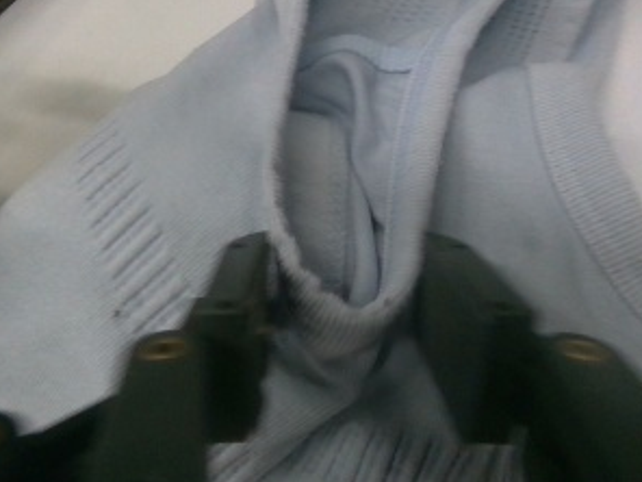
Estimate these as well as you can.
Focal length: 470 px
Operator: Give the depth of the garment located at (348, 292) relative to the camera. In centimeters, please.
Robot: Estimated at 10.2 centimeters.
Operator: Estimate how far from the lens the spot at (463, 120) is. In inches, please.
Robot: Estimated at 4.2 inches.
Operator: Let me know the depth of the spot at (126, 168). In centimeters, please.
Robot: Around 11.0 centimeters.
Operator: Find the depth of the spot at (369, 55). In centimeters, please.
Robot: Close to 12.8 centimeters.
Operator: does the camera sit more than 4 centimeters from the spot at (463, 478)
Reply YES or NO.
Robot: YES
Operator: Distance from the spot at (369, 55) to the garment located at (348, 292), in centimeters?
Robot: Just about 6.7 centimeters.
